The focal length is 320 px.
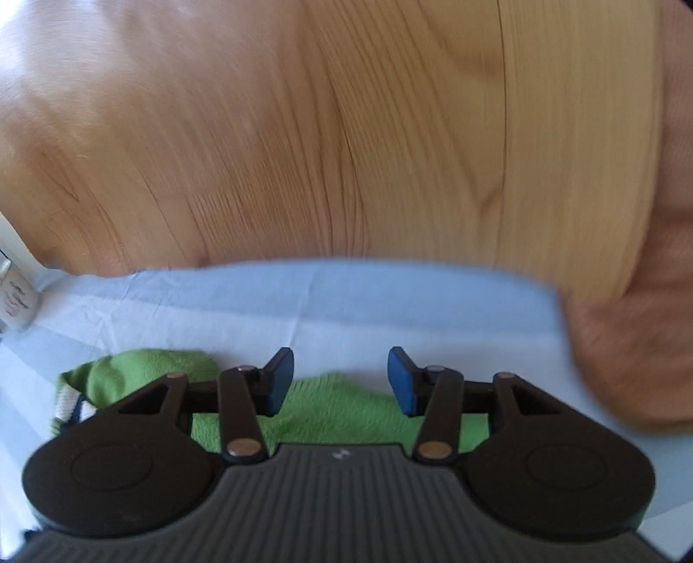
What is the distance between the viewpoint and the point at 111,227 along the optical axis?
27.9cm

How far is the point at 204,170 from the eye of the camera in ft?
0.675

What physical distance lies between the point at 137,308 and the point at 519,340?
12.11 inches

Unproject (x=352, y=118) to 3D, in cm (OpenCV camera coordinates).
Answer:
(0.8, -8.6, 15.8)

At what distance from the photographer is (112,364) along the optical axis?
181 mm

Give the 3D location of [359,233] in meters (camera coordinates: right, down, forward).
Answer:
(0.015, -0.031, 0.220)

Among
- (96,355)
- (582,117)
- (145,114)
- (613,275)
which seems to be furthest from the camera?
(96,355)

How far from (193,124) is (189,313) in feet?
0.478

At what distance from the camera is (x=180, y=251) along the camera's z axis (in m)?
0.276

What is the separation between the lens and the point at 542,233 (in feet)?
0.545

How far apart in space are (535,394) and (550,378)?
0.103 metres

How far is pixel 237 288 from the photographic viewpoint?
0.246 meters

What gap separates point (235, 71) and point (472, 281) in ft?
0.637

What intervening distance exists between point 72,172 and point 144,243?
0.112 m

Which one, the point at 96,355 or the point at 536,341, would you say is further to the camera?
the point at 96,355

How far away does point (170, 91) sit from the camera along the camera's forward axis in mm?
158

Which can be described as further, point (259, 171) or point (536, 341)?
point (259, 171)

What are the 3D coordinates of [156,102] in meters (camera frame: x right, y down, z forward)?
(-0.119, -0.116, 0.165)

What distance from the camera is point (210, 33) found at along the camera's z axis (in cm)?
12.7

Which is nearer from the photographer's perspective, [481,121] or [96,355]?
[481,121]

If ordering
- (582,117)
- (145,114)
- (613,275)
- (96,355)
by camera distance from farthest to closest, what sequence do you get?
(96,355) → (145,114) → (613,275) → (582,117)

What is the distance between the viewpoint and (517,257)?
18.6 centimetres

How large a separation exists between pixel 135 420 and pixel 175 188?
0.212 m
